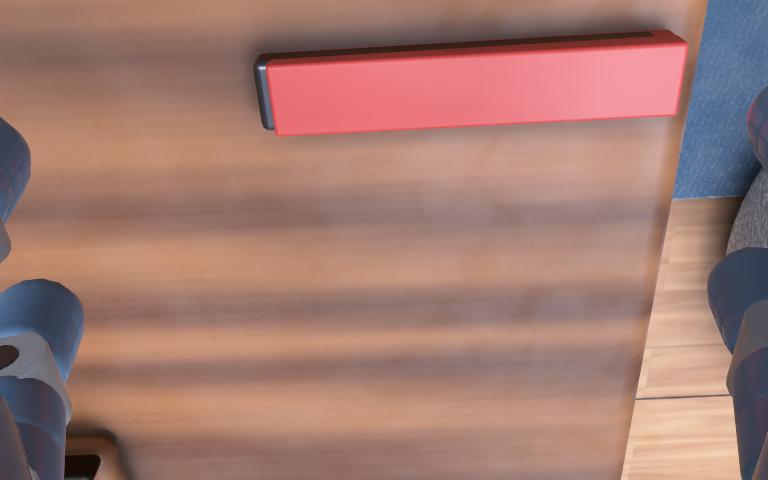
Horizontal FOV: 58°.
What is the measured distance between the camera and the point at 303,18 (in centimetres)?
22.0

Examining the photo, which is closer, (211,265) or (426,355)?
(211,265)

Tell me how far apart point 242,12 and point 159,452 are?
21.2 centimetres

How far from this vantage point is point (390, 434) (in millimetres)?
319

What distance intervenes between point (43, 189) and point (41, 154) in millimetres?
14

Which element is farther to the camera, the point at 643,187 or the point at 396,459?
the point at 396,459

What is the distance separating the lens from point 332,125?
0.22m

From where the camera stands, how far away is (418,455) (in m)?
0.33

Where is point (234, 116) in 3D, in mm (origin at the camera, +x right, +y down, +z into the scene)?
(-52, -43, 237)

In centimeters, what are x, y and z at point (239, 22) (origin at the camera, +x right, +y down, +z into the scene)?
(-4.6, -7.0, 22.1)

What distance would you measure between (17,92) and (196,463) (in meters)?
0.19

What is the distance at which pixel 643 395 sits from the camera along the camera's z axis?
1341 millimetres

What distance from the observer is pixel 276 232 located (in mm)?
262

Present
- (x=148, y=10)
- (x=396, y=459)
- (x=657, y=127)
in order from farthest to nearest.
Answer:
(x=396, y=459), (x=657, y=127), (x=148, y=10)

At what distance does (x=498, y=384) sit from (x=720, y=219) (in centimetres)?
97.9

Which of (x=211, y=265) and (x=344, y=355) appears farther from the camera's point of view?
(x=344, y=355)

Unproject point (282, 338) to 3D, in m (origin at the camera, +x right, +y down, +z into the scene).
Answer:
(-0.043, 0.041, 0.289)

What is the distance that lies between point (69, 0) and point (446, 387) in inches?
8.21

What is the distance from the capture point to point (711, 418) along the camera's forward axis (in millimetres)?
1375

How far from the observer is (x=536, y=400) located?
1.010ft

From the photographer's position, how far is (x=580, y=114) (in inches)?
8.64

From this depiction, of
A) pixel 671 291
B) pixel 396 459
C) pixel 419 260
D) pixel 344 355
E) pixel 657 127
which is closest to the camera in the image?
pixel 657 127

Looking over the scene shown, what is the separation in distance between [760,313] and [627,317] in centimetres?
16.6
